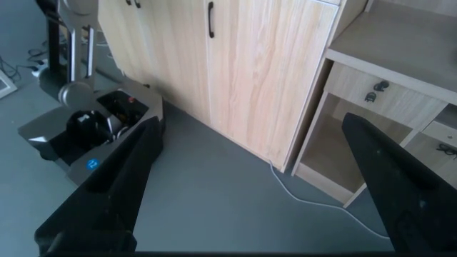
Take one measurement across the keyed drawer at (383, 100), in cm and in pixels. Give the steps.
Physical size ≈ 8.8 cm
Endpoints: (379, 113), (390, 83)
Size in the image = sqrt((390 - 379)^2 + (113 - 83)^2) = 32 px
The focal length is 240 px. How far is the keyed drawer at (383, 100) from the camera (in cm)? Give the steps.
Distance = focal length * physical size / size in the image = 240 * 8.8 / 32 = 66.0 cm
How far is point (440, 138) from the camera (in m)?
0.63
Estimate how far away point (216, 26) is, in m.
0.80
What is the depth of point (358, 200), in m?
1.06
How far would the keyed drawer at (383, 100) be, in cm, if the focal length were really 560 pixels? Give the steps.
Distance = focal length * physical size / size in the image = 560 * 8.8 / 32 = 154.0 cm
